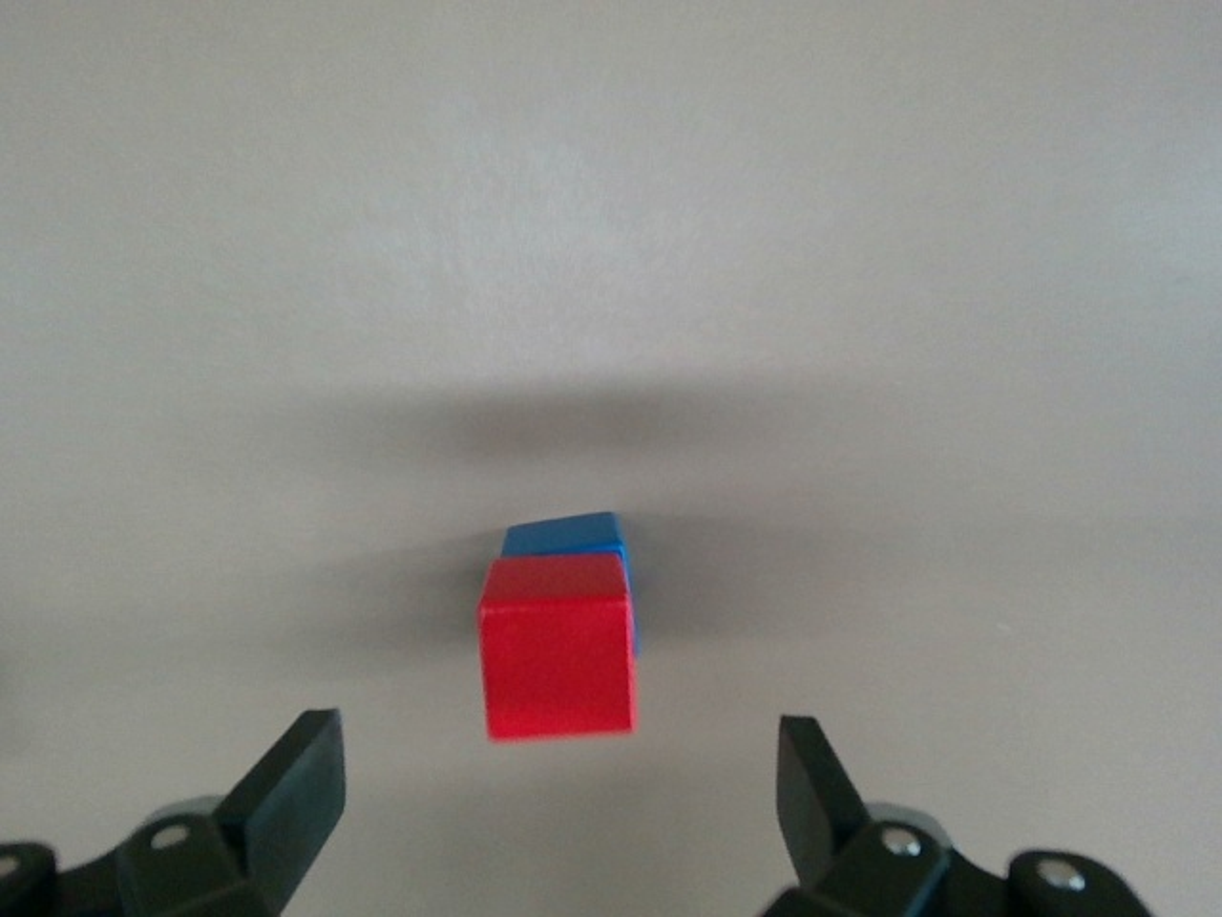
Jaw opening for the red block near <558, 644>? Use cm. Roughly is fine.

5

What distance separates the red block near <558, 644> from the camera? Use cm. Roughly is fine.

24

the depth at the blue block near <566, 533>? Use cm. Roughly is fine.

31

